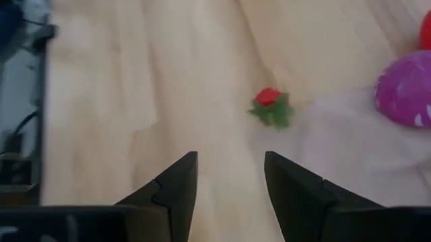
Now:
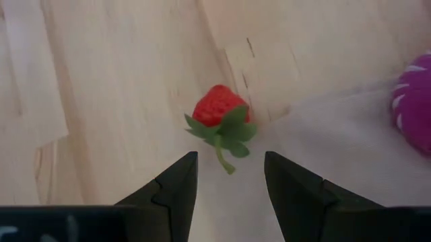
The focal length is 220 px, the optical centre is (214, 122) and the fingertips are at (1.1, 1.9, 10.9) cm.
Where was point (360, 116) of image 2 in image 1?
[357, 105]
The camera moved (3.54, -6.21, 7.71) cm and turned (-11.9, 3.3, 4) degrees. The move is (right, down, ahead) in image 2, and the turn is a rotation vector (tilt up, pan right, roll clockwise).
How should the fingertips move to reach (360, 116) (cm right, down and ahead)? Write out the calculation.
Match in image 1: (357, 105)
Lens distortion: small
Without the rotation = (357, 105) rotated by (11.9, -3.3, -4) degrees = (342, 49)
Parallax in y = 49 - 116 = -67 px
Pixels from centre = 49 - 122 = -73 px
Depth = (focal length × move down - pixels from centre × move ahead) / parallax = (220 × (-6.21) - (-73) × 7.71) / (-67) = (-1366.2 - (-562.83)) / (-67) = -803.37 / (-67) = 12.0 cm
Right of the camera = (x - centre x) × depth / focal length = (360 - 214) × 12.0 / 220 = 8.0 cm
Down from the camera = (y - centre y) × depth / focal length = (116 - 122) × 12.0 / 220 = -0.3 cm
Offset = (right, down, depth) - fingertips = (8.0, -0.3, 12.0) - (1.1, 1.9, 10.9) = (6.9, -2.2, 1.1) cm
Between the fingers? no
